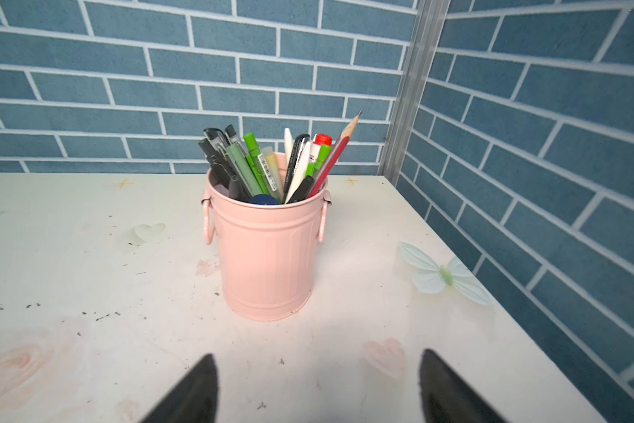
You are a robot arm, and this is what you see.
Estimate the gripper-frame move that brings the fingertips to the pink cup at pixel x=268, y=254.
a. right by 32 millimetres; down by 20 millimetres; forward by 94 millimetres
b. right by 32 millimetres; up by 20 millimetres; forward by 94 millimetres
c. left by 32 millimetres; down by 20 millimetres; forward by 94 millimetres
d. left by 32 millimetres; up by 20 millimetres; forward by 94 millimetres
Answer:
c
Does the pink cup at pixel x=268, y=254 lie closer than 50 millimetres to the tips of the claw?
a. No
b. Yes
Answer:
a
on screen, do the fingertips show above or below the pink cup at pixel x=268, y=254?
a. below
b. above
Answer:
a
